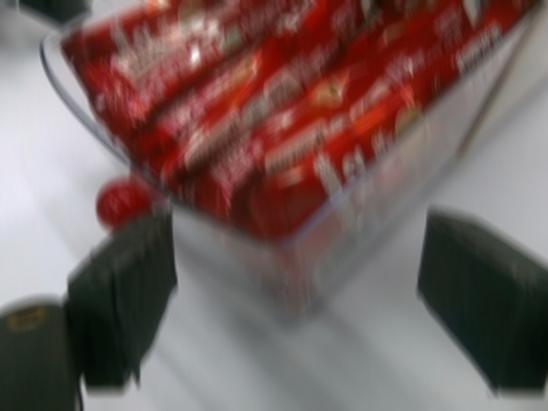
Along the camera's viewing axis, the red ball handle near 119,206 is 0.114 m out.
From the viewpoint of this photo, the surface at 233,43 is 0.144 m away.
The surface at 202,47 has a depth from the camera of 0.139 m.
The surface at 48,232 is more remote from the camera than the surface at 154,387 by 0.036 m.
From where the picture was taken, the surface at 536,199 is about 0.169 m away.
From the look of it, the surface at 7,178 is 0.169 m from the camera.
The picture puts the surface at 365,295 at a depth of 0.137 m.
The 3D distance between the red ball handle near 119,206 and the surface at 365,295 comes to 0.091 m.
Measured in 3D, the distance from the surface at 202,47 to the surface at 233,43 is 0.013 m.
